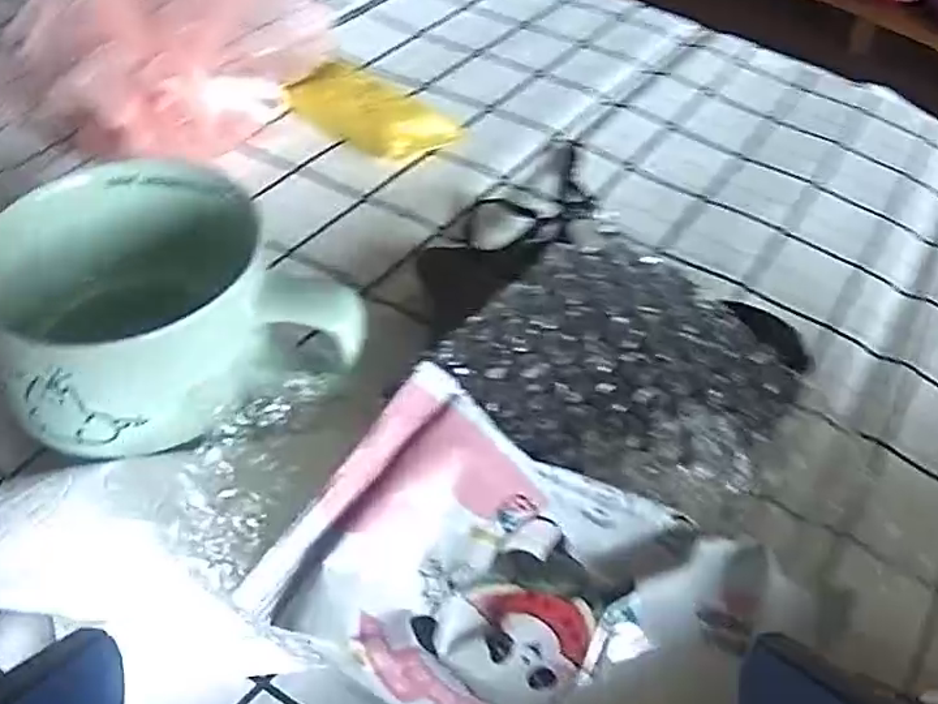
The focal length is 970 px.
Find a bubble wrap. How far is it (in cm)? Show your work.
Position in the image: (605, 369)
Opposite edges: (517, 283), (748, 491)
Apparent size = √((748 − 517)² + (491 − 283)²) = 311 px
Real size ≈ 9.4 cm
Distance = focal length × real size ÷ apparent size = 970 × 9.4 ÷ 311 = 29.3 cm
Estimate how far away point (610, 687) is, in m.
0.228
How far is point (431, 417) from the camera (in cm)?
24.8
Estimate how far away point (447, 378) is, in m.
0.252
